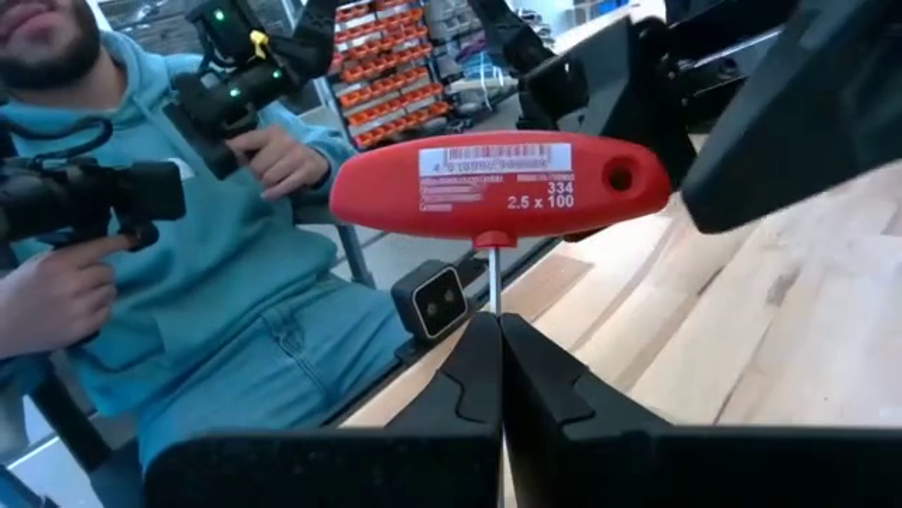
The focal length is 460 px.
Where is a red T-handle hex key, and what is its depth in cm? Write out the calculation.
Location: (502, 179)
Endpoints: (347, 222), (619, 222)
Size in pixels = 619 - 347 = 272 px
Physical size: about 6.3 cm
Distance from the camera = focal length * physical size / size in pixels = 460 * 6.3 / 272 = 10.7 cm
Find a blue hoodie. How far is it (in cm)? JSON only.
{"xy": [212, 282], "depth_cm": 60.6}
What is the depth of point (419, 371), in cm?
33.3
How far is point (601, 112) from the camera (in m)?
0.134
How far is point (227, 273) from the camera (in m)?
0.617
